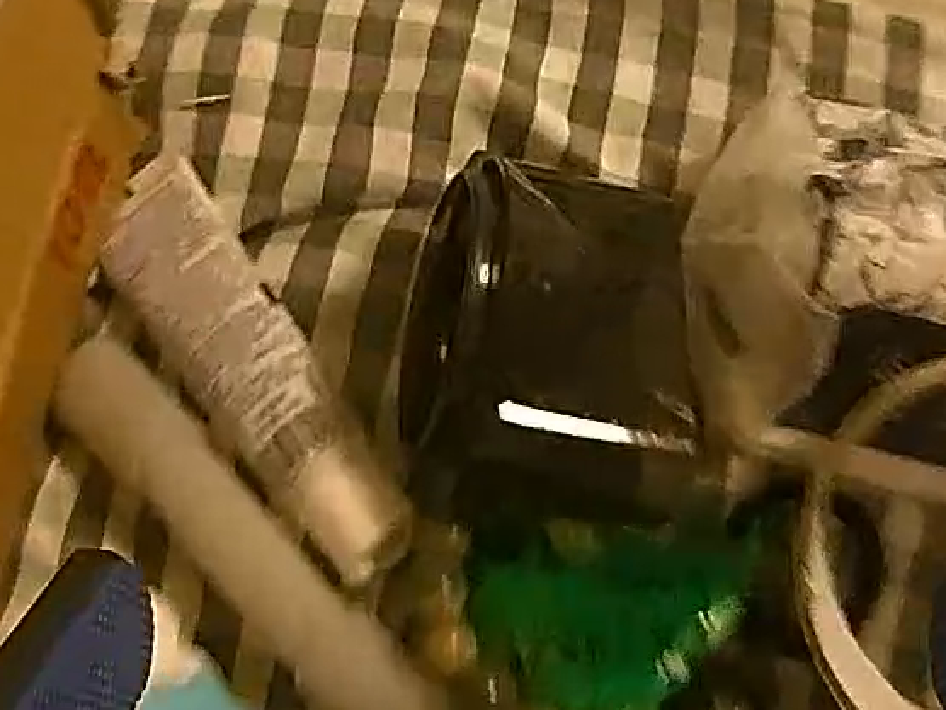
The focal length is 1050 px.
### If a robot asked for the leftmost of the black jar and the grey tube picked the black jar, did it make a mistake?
Yes

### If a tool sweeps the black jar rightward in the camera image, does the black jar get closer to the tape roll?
Yes

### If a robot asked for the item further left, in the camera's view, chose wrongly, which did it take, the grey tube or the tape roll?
The tape roll

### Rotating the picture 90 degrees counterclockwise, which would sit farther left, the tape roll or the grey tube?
The grey tube

